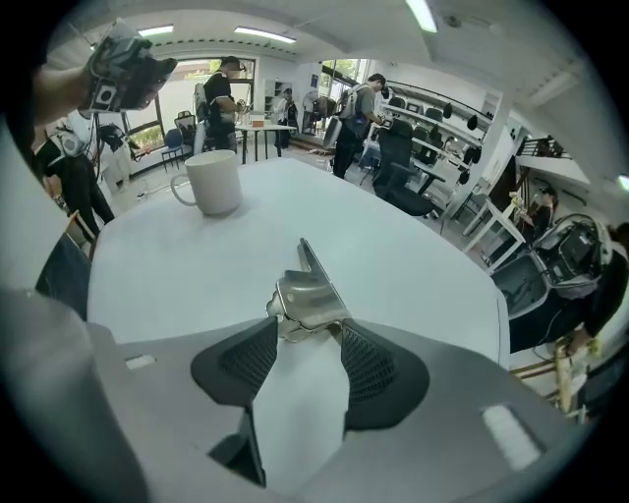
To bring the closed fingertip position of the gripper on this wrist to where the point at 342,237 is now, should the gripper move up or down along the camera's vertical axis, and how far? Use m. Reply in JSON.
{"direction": "up", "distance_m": 0.068}

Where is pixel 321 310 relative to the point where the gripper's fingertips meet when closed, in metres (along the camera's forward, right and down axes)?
(0.013, 0.016, 0.002)

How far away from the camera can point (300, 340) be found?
0.130 metres

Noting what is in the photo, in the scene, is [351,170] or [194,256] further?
[351,170]

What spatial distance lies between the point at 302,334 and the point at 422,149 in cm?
424.1

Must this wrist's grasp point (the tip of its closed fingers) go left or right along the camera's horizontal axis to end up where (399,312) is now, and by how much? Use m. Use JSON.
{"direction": "right", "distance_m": 0.119}

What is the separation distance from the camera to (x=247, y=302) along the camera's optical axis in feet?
0.491

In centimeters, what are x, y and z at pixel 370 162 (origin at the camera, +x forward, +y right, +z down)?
(220.2, 98.6, -140.0)

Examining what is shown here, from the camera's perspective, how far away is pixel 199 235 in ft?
0.664

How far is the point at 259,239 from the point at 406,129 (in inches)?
68.75

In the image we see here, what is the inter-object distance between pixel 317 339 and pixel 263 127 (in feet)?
7.174

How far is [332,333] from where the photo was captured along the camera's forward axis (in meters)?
0.140

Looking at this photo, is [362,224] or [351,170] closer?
[362,224]

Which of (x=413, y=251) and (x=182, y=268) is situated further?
(x=413, y=251)

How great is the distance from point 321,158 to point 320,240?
3.616m

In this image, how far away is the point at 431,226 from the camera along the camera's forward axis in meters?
1.825

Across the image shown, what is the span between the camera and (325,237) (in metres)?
0.236

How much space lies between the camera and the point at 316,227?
0.249 metres

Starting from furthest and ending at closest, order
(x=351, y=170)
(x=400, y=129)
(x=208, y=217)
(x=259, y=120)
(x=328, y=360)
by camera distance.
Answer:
(x=351, y=170) → (x=259, y=120) → (x=400, y=129) → (x=208, y=217) → (x=328, y=360)

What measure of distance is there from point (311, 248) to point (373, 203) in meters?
0.224

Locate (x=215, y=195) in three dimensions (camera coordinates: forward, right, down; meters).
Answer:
(0.202, -0.149, -0.080)

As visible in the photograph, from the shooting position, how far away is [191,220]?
0.731ft

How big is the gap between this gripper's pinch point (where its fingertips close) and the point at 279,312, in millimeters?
41

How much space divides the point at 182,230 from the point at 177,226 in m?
0.021

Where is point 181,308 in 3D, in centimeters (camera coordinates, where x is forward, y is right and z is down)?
(12.8, -14.6, 7.1)

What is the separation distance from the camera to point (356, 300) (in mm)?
170

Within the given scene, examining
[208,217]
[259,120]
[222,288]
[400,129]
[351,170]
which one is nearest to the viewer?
[222,288]
